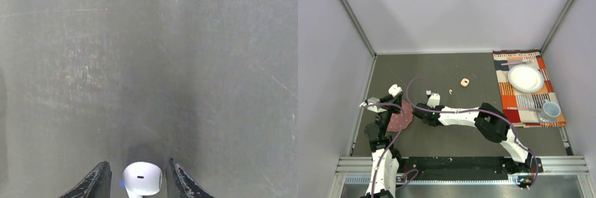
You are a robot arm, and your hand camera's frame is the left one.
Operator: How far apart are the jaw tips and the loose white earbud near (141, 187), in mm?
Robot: 8mm
